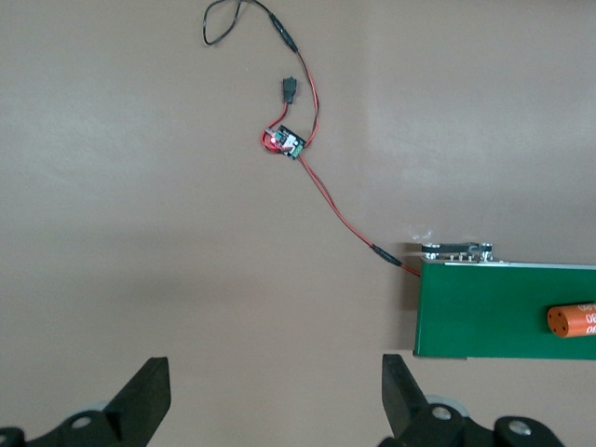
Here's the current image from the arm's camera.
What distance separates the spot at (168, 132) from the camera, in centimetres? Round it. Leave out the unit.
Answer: 57
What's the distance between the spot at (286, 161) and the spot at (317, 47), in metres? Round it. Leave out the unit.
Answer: 0.18
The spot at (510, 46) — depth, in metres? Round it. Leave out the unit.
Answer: 0.57
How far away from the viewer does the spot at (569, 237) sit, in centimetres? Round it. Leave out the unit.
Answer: 61
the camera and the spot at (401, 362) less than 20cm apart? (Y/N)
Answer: Y
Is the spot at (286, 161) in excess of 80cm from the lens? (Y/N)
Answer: N
